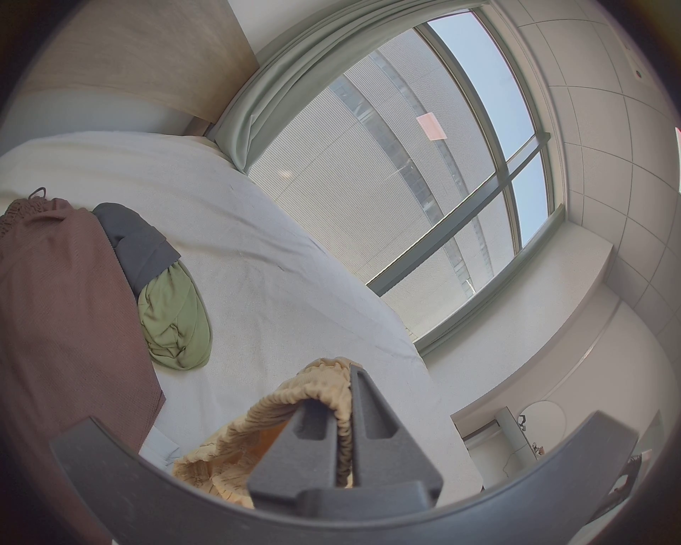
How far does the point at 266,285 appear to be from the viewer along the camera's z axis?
16.96 inches

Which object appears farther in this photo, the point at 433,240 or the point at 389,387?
the point at 433,240

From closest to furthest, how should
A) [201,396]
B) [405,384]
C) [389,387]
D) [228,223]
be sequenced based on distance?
[201,396] < [228,223] < [389,387] < [405,384]

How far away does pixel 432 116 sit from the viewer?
3.196ft

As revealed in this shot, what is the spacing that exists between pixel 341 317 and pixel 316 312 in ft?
0.449

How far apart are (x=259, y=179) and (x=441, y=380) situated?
2.439 m

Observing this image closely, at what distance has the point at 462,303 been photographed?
6.174ft

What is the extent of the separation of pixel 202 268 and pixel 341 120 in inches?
45.10

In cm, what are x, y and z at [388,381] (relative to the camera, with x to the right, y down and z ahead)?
(17.0, 38.1, 57.6)

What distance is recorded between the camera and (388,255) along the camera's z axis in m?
1.504

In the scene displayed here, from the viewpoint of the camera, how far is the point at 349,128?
96.0 centimetres

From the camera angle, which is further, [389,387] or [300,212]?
[300,212]

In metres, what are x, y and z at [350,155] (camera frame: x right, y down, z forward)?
(0.065, -0.748, 1.054)

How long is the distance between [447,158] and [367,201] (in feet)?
2.449

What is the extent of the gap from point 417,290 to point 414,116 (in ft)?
4.696

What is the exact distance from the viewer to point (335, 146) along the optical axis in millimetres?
1005

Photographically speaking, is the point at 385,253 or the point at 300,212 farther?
the point at 385,253

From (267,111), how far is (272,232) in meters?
0.656

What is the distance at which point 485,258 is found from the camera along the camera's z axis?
5.398 feet

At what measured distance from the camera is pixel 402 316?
1.795 meters

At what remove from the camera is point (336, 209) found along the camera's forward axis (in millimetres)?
1224

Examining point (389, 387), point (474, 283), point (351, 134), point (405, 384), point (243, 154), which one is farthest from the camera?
point (474, 283)

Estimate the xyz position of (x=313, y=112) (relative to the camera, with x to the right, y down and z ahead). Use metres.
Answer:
(-0.161, -0.943, 0.863)
